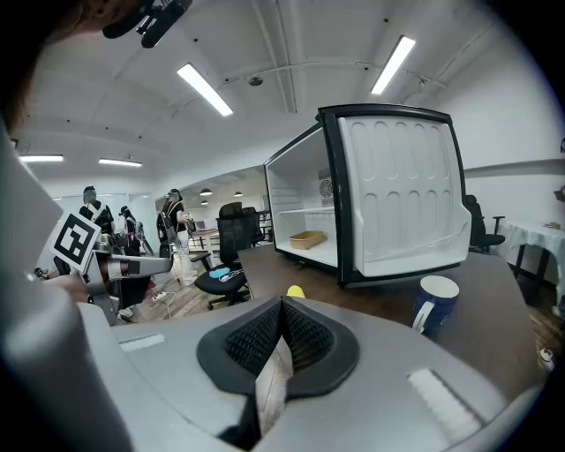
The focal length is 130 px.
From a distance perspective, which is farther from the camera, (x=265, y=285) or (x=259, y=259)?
(x=259, y=259)

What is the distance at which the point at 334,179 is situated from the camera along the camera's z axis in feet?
0.978

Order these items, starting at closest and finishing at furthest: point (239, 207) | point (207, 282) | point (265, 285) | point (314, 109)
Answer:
point (265, 285)
point (207, 282)
point (239, 207)
point (314, 109)

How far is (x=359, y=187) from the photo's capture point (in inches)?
11.18

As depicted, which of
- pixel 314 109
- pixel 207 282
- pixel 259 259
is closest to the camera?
pixel 259 259

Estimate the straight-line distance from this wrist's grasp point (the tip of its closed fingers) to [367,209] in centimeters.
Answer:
29.6

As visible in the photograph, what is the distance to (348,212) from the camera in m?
0.291

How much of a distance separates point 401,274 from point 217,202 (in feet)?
17.548

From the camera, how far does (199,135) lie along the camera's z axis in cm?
294.4

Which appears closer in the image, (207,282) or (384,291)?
(384,291)

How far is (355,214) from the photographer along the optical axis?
274mm

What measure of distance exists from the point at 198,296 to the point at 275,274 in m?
1.809

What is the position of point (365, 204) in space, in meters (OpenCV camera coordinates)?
(0.197, -0.057, 0.289)

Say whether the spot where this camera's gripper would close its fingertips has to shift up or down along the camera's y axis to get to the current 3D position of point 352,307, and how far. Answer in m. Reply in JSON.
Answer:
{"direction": "down", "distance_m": 0.137}

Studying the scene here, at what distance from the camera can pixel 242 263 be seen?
0.659 m

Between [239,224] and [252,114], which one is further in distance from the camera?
[252,114]

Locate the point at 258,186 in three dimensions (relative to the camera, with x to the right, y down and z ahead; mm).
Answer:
(-878, -1470, 4595)

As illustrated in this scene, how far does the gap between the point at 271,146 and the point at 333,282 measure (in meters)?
3.461

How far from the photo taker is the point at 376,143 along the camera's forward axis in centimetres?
25.2

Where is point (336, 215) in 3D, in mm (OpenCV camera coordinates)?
(131, -29, 310)

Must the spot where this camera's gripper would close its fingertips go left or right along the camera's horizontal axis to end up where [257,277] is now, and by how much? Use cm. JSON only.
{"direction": "left", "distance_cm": 9.1}

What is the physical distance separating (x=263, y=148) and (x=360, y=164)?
340.0cm

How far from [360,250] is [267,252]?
0.592 metres

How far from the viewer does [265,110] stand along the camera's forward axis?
107.69 inches

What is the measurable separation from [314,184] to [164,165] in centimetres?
509.0

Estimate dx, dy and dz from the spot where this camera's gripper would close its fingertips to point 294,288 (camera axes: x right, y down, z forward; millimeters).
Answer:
(38, 109, 233)

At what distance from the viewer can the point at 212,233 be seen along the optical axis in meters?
2.540
